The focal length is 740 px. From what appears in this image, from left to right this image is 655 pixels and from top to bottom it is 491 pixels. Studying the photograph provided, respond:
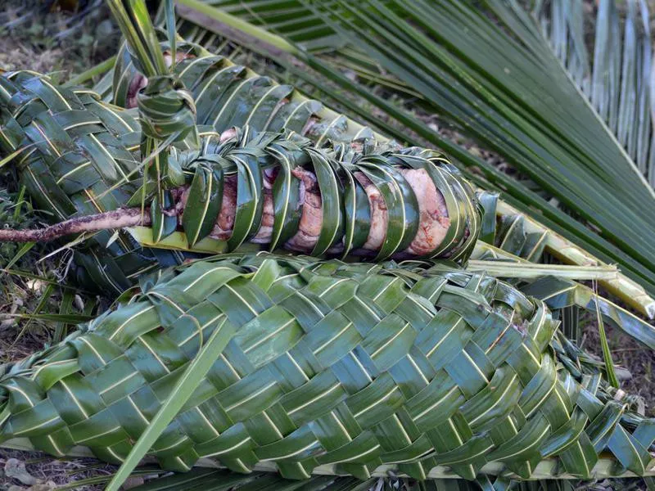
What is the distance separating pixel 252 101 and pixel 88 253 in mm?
456

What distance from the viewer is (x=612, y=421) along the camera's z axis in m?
1.12

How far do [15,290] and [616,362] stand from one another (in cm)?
112

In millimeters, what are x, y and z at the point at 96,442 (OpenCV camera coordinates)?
(-274, 233, 872)

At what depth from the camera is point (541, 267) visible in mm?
1269

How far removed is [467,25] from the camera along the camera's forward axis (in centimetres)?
177

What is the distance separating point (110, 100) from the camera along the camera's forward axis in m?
1.46

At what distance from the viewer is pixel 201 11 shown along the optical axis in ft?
5.80

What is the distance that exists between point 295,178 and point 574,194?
29.4 inches

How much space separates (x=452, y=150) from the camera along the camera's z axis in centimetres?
155

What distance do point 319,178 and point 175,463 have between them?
1.41 ft

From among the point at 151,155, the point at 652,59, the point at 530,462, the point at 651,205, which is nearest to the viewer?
the point at 151,155

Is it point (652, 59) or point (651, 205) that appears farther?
point (652, 59)

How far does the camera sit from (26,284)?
3.93 ft

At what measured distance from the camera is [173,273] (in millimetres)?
988

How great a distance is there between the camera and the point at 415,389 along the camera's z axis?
947 mm

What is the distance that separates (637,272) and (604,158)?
1.01 ft

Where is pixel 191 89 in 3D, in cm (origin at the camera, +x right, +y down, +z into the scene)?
(-26, -30, 141)

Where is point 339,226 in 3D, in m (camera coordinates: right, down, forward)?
(0.02, -0.03, 1.07)

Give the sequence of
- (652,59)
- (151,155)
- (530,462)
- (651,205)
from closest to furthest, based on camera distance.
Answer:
1. (151,155)
2. (530,462)
3. (651,205)
4. (652,59)

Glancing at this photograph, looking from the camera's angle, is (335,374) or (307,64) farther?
(307,64)

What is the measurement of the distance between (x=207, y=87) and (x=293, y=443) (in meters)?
0.76
